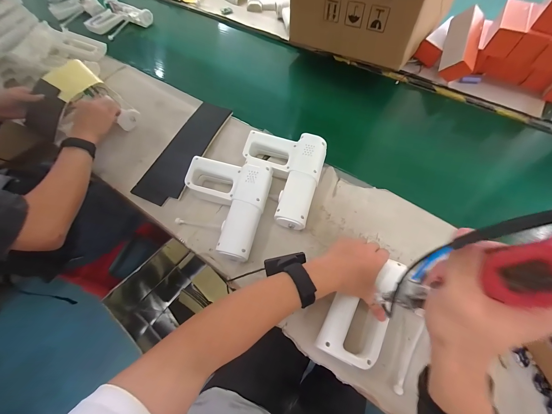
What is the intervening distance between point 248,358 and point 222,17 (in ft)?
4.02

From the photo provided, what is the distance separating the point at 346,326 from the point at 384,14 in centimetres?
71.5

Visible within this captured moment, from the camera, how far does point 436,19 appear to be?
71.8 cm

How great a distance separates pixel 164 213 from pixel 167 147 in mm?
188

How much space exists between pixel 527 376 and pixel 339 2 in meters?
0.87

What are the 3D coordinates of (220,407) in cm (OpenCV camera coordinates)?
(-11.0, 39.8, 47.5)

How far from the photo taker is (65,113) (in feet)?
2.08

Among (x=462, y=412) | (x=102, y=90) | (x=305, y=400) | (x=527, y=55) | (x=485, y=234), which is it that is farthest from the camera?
(x=102, y=90)

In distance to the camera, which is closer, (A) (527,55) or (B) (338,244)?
(B) (338,244)

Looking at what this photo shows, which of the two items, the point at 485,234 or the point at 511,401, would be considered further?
the point at 511,401

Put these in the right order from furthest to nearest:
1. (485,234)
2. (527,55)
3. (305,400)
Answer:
(527,55) → (305,400) → (485,234)

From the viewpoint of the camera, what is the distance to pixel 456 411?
19.9 centimetres

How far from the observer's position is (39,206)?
16.78 inches

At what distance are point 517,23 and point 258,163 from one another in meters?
0.76

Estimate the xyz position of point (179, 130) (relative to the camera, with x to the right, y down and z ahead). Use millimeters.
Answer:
(-264, -209, 655)

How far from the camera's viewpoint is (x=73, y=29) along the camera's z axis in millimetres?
963

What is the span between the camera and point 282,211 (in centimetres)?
47.6

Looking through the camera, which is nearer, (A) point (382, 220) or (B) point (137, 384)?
(B) point (137, 384)

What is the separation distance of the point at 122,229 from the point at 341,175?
2.329ft

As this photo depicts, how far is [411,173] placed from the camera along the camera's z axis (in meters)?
0.80

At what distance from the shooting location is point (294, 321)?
427 mm

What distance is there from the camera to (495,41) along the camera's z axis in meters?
0.62

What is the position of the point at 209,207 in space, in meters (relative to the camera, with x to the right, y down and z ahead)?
(-0.157, 0.002, 0.566)
